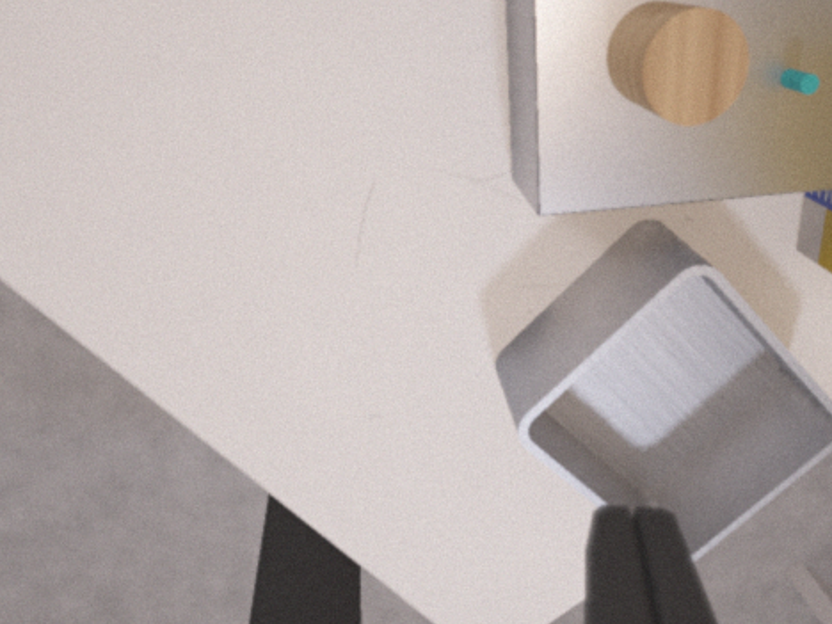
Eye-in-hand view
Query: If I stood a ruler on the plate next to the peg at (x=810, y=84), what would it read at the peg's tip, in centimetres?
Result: Approximately 1 cm.
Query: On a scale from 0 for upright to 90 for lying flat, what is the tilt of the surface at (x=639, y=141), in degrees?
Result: Approximately 90°.
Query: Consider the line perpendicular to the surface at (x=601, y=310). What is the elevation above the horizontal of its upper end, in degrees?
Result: Approximately 0°.
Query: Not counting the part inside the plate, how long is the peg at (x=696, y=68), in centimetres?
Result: Approximately 3 cm.
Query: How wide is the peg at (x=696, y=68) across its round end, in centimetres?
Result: Approximately 2 cm.
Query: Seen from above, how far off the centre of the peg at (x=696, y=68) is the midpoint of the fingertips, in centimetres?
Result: Approximately 6 cm.
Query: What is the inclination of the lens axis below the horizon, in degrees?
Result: Approximately 67°.
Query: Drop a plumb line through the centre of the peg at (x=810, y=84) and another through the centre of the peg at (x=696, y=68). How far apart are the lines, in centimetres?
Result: Approximately 4 cm.
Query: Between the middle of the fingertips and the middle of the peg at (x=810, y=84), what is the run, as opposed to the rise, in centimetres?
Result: Approximately 8 cm.
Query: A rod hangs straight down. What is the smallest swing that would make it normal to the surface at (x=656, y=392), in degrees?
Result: Approximately 0°.
